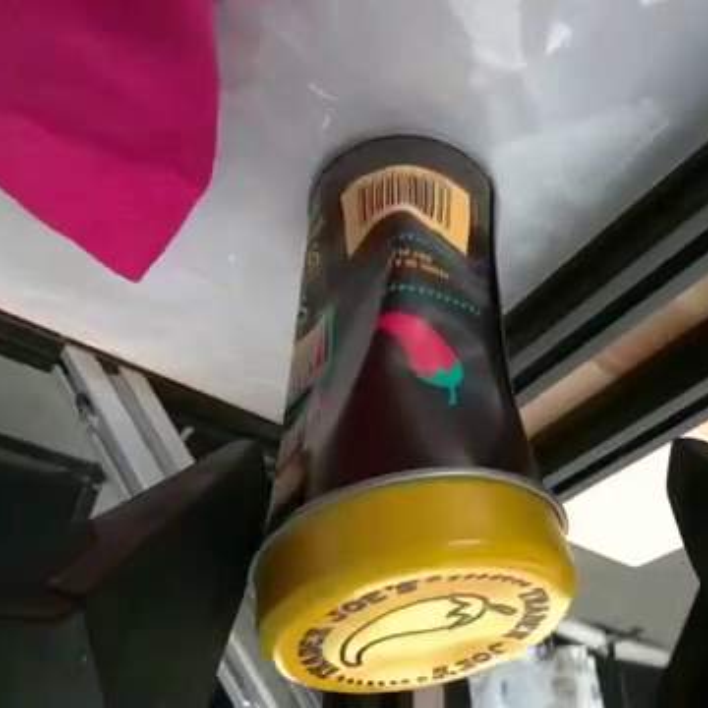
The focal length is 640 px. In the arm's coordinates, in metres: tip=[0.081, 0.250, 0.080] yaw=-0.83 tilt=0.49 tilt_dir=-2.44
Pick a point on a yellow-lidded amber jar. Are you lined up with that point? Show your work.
Yellow-lidded amber jar: pixel (402, 415)
Going straight down, the gripper lands at: (470, 465)
Gap right in the picture ≈ -0.011 m
Gap up in the picture ≈ 0.014 m
Picture right, in the arm's axes = (cos(yaw), sin(yaw)) = (cos(-0.83), sin(-0.83)) = (0.675, -0.738)
Picture up, in the arm's axes = (-sin(yaw), cos(yaw)) = (0.738, 0.675)
Move = gap right * picture right + gap up * picture up = -0.011 * (0.675, -0.738) + 0.014 * (0.738, 0.675) = (0.003, 0.018) m
Goal = tip + move = (0.081, 0.250) + (0.003, 0.018) = (0.084, 0.268) m
Length of the move = sqrt(0.003^2 + 0.018^2) = 0.018 m
Lined up (within 0.02 m)? 0.018 < 0.02, so yes
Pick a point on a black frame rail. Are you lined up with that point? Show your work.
Black frame rail: pixel (705, 358)
Going straight down, the gripper lands at: (470, 465)
Gap right in the picture ≈ 0.082 m
Gap up in the picture ≈ -0.059 m (as if seen from straight overhead; perspective puts the point's pixel above the landing spot)
Picture right, in the arm's axes = (cos(yaw), sin(yaw)) = (cos(-0.83), sin(-0.83)) = (0.675, -0.738)
Picture up, in the arm's axes = (-sin(yaw), cos(yaw)) = (0.738, 0.675)
Move = gap right * picture right + gap up * picture up = 0.082 * (0.675, -0.738) + (-0.059) * (0.738, 0.675) = (0.012, -0.100) m
Goal = tip + move = (0.081, 0.250) + (0.012, -0.100) = (0.093, 0.150) m
Length of the move = sqrt(0.012^2 + (-0.100)^2) = 0.101 m
Lined up (within 0.02 m)? 0.101 >= 0.02, so no
